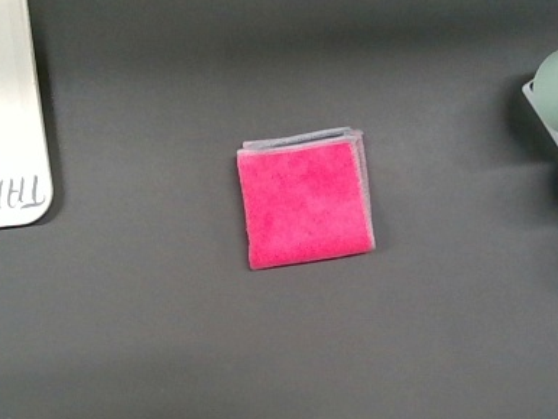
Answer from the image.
Guess how far the spot at pixel x=208, y=195 is from the lens.
Answer:
55.5 cm
Any idea how far the spot at pixel x=318, y=103 is from the spot at pixel x=302, y=194?
Answer:
9.2 cm
Can you see the pink cloth? Yes or no?
Answer:
yes
